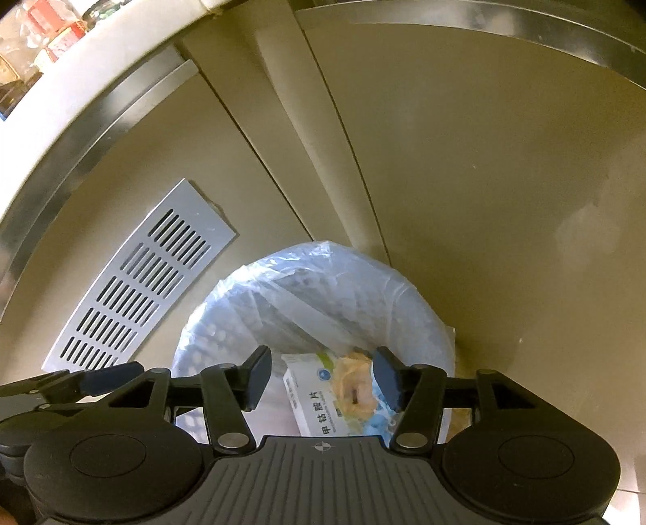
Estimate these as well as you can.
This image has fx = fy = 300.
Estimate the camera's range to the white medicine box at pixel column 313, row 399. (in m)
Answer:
0.31 metres
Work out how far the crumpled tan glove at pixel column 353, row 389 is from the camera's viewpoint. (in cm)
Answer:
32 centimetres
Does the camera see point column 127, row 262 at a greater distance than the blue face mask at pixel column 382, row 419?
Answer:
no
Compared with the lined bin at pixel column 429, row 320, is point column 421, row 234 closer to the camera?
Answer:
no
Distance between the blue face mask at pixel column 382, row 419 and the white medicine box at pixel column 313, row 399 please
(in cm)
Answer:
8 centimetres
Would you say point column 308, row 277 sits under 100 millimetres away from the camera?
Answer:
no
